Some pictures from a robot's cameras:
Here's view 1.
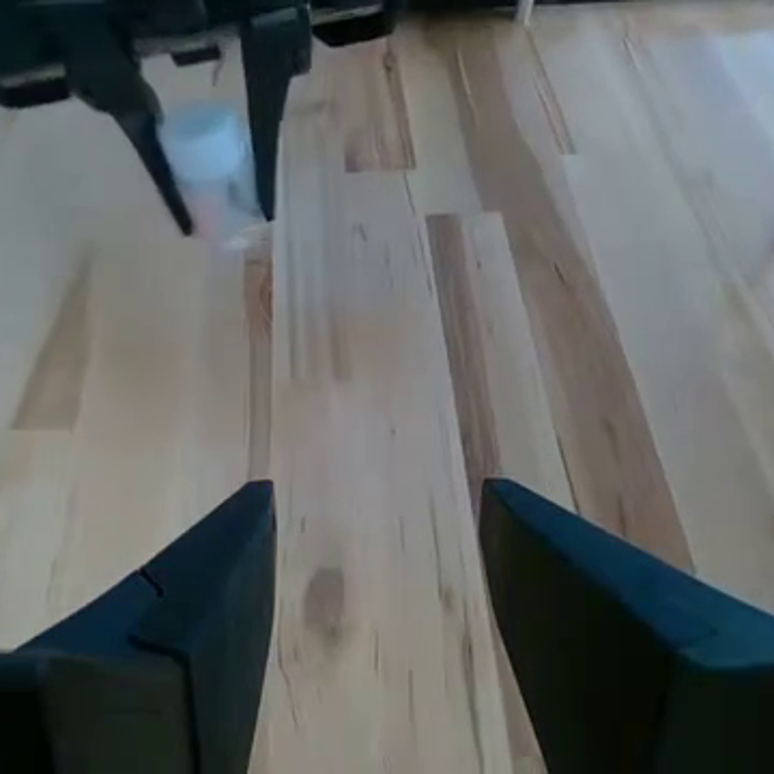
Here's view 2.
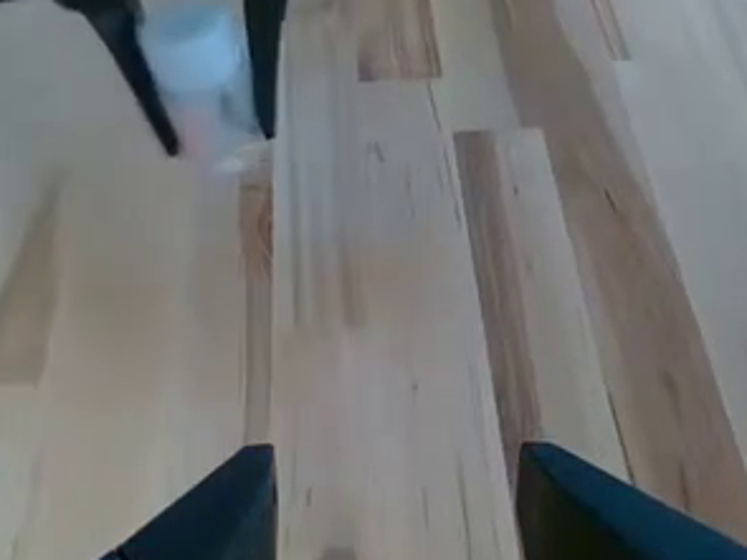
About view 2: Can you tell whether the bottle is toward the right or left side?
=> left
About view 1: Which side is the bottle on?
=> left
